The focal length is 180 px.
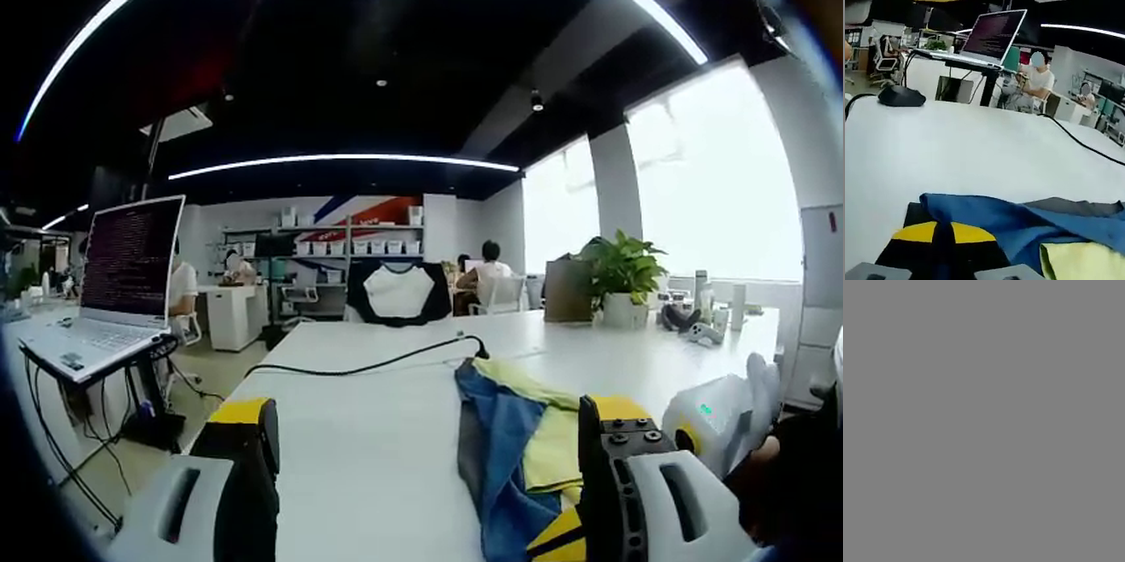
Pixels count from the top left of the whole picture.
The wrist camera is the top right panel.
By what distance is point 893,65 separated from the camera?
2877 millimetres

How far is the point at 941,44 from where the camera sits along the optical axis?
8.294ft

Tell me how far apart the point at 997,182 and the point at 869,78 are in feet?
14.90

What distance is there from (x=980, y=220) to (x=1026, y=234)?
4.0cm

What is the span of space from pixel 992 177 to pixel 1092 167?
281 millimetres

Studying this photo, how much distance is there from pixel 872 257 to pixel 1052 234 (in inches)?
5.78

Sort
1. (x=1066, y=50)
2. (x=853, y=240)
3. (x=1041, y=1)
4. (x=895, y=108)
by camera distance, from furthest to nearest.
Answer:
(x=1066, y=50), (x=1041, y=1), (x=895, y=108), (x=853, y=240)

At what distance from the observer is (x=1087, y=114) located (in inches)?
130.37

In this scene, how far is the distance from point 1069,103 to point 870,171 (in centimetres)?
347.4

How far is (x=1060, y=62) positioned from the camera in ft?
18.89

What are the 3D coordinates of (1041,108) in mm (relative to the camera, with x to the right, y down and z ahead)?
(755, -398, 2261)

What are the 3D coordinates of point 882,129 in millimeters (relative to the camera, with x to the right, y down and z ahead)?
(-144, -16, 227)

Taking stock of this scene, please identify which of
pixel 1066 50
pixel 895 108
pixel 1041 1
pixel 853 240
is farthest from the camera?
pixel 1066 50

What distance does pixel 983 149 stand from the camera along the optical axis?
0.27 m

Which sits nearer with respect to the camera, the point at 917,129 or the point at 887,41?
the point at 917,129

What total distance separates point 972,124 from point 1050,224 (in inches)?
9.47

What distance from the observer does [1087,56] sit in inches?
191.93

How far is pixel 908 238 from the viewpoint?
0.07 meters

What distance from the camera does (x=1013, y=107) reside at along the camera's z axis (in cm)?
218.2

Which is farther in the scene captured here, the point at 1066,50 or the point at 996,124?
the point at 1066,50

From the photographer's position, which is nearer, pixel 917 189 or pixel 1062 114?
pixel 917 189

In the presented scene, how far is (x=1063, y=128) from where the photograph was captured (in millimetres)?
556

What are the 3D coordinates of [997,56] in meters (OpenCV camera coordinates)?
(0.055, -0.291, 0.590)
